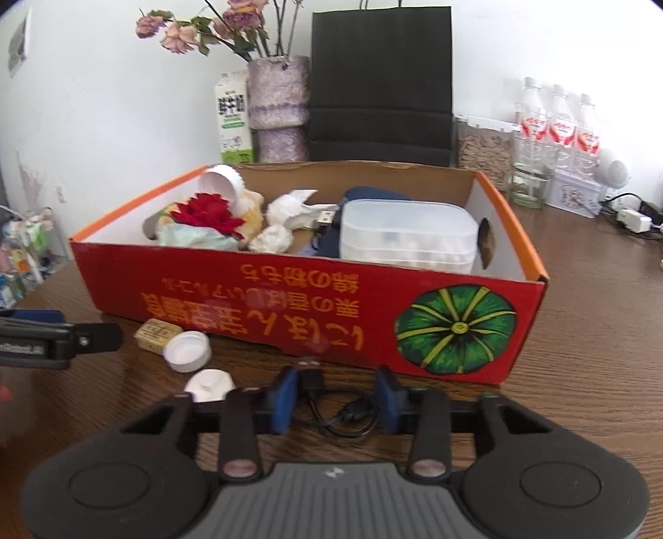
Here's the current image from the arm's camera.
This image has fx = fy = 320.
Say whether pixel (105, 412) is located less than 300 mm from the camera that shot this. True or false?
True
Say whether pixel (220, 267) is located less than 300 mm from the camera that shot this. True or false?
True
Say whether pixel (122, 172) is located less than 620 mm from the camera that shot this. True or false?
False
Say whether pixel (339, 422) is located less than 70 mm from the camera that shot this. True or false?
False
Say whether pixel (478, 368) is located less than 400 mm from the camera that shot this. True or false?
True
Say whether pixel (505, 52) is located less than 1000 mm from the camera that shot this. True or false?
True
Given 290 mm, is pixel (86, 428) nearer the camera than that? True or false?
True
